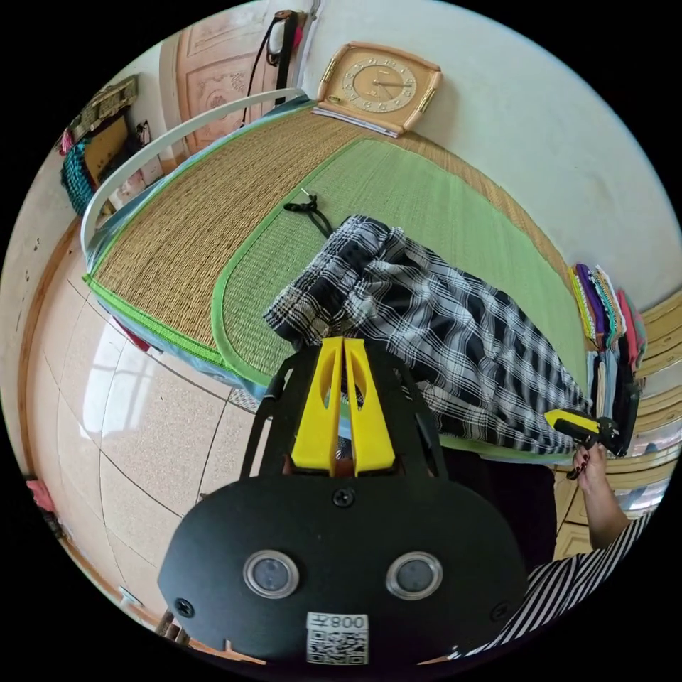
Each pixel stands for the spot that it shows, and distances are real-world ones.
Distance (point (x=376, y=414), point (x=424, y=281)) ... 29.1 centimeters
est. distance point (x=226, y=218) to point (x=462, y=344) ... 46.9 centimeters
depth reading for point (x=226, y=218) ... 28.6 centimeters
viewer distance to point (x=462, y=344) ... 29.1 centimeters
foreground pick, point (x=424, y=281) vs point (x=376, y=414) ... Point (x=376, y=414)
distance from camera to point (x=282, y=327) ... 20.7 centimeters
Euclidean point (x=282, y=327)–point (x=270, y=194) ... 32.3 centimeters
